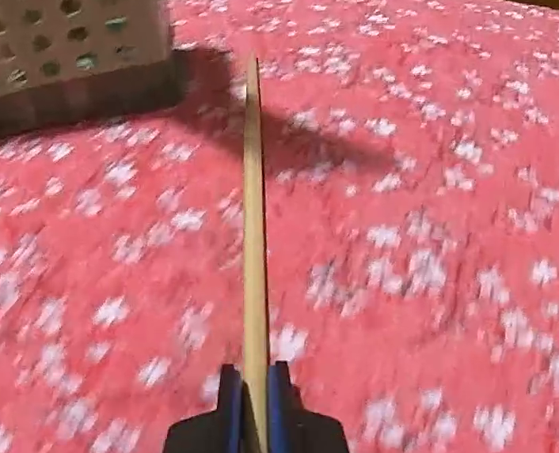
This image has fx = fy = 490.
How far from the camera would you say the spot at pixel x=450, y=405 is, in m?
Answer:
approx. 0.125 m
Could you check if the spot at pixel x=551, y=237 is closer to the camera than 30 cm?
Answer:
yes
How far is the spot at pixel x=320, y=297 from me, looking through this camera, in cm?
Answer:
approx. 15.1 cm
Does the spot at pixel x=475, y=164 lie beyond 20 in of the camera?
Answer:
no
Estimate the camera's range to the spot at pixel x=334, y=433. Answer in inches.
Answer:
approx. 3.6 in
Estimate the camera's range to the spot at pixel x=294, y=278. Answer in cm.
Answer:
approx. 15.7 cm
